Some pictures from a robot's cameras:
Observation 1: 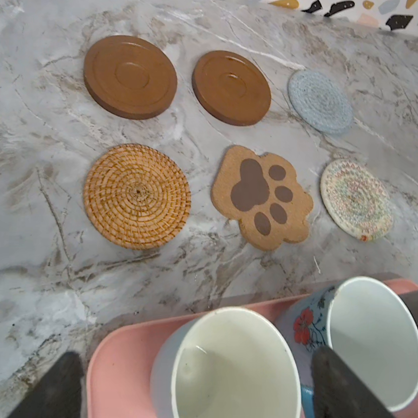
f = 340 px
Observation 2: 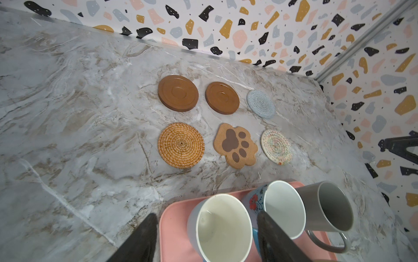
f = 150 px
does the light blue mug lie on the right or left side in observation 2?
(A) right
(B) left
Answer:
(A) right
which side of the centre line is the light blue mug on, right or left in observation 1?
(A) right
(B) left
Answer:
(A) right
